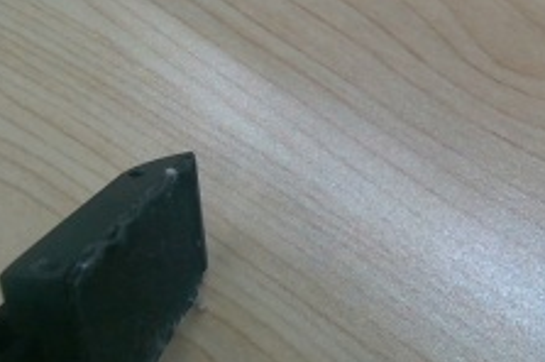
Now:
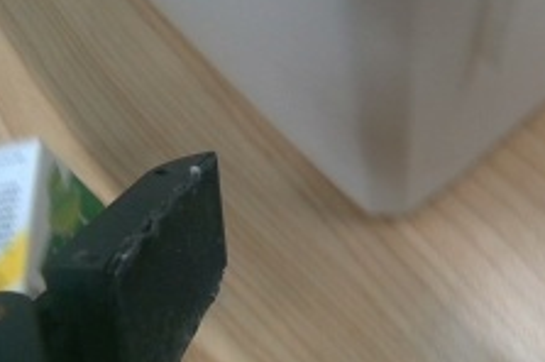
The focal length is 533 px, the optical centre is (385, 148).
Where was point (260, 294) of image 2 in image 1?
out of view
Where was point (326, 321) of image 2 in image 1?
[61, 83]
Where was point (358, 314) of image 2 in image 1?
[103, 68]
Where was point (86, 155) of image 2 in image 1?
out of view
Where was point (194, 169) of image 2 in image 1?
on the gripper
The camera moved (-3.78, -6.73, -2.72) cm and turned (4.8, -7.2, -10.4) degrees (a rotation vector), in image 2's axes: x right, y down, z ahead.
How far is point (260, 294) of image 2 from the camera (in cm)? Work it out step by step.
In image 1: out of view, so can't triangulate
Depth by eye ≈ 16.3 cm
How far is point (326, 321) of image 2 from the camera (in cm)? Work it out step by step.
In image 1: (61, 83)
Lens distortion: small
Without the rotation = (61, 83) rotated by (-4.8, 7.2, 10.4) degrees = (161, 83)
Disparity in y = 83 − 321 = -238 px
Pixels from centre = 83 − 148 = -65 px
Depth = (focal length × move down − pixels from centre × move ahead) ÷ disparity = (533 × (-6.73) − (-65) × (-2.72)) ÷ (-238) = (-3587.09 − 176.8) ÷ (-238) = -3763.89 ÷ (-238) = 15.8 cm
